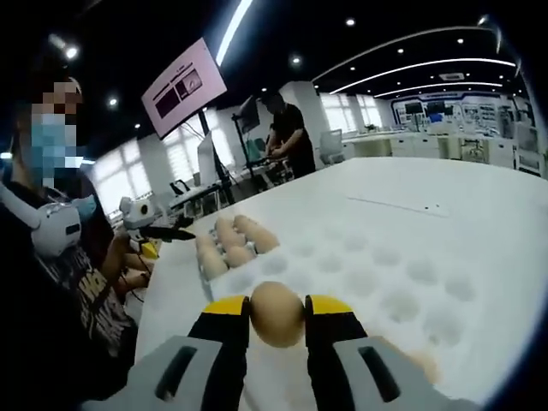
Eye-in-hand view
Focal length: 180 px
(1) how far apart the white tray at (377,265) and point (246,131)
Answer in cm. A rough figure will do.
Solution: ~205 cm
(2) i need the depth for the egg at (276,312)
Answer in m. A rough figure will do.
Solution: ~0.10 m
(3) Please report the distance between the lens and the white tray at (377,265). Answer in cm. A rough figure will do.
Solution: ~19 cm
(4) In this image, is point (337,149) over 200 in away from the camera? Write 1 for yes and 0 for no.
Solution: 0
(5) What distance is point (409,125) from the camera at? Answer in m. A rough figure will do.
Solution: ~3.94 m
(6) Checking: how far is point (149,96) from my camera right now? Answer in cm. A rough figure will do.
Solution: ~72 cm
